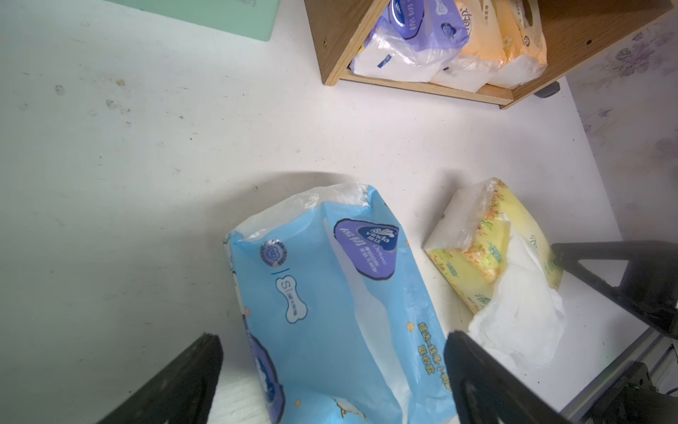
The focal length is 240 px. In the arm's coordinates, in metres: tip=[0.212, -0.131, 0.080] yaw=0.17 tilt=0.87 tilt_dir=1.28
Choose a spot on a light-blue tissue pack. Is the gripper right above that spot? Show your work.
Light-blue tissue pack: pixel (344, 333)
Spot straight below the gripper: (312, 332)
Offset right in the picture ≈ 0.016 m
Offset up in the picture ≈ -0.001 m
Picture right, in the arm's axes = (cos(yaw), sin(yaw)) = (cos(0.17), sin(0.17)) = (0.986, 0.169)
Picture up, in the arm's axes = (-sin(yaw), cos(yaw)) = (-0.169, 0.986)
Move = offset right × picture right + offset up × picture up = 0.016 × (0.986, 0.169) + (-0.001) × (-0.169, 0.986) = (0.016, 0.002) m
Goal = tip + move = (0.212, -0.131) + (0.016, 0.002) = (0.228, -0.129) m
Length of the move = √(0.016² + 0.002²) = 0.016 m
Lined up (within 0.02 m)? 0.016 < 0.02, so yes
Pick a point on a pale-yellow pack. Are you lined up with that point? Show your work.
Pale-yellow pack: pixel (467, 243)
Spot straight below the gripper: (312, 332)
Offset right in the picture ≈ 0.139 m
Offset up in the picture ≈ 0.050 m
Picture right, in the arm's axes = (cos(yaw), sin(yaw)) = (cos(0.17), sin(0.17)) = (0.986, 0.169)
Picture up, in the arm's axes = (-sin(yaw), cos(yaw)) = (-0.169, 0.986)
Move = offset right × picture right + offset up × picture up = 0.139 × (0.986, 0.169) + 0.050 × (-0.169, 0.986) = (0.129, 0.073) m
Goal = tip + move = (0.212, -0.131) + (0.129, 0.073) = (0.341, -0.058) m
Length of the move = √(0.129² + 0.073²) = 0.148 m
Lined up (within 0.02 m)? 0.148 ≥ 0.02, so no
